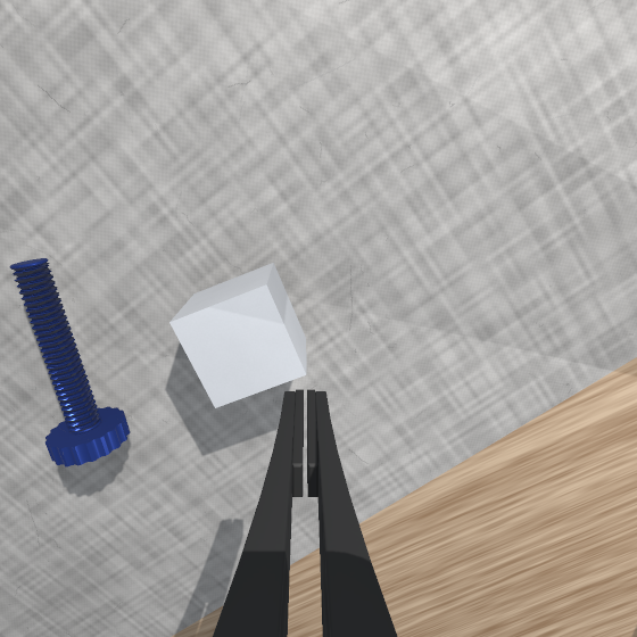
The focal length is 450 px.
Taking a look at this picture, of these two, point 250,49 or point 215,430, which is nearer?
point 250,49

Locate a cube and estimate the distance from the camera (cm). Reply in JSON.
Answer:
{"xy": [242, 336], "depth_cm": 19.2}

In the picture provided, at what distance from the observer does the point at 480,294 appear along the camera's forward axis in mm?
236

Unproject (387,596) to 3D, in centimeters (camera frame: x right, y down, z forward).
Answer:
(4.7, 19.0, 30.5)

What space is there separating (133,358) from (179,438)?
54 millimetres

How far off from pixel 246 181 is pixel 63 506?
0.225 metres

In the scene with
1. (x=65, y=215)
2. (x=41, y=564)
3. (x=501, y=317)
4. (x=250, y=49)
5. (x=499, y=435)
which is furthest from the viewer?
(x=41, y=564)

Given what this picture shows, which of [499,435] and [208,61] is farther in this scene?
[499,435]

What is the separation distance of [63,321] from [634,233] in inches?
11.33

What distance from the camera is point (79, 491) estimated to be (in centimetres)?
26.9

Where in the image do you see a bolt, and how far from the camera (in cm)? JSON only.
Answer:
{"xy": [67, 374], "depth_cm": 21.7}

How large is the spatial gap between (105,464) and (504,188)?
0.268m

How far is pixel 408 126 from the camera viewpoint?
0.684 feet

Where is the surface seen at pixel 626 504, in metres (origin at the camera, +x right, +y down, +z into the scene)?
(0.197, 0.119, 0.285)

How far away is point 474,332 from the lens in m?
0.243

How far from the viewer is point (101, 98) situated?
201 mm

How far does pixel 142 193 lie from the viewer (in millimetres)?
215

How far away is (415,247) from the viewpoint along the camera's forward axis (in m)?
0.227

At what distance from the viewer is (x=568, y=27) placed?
197mm
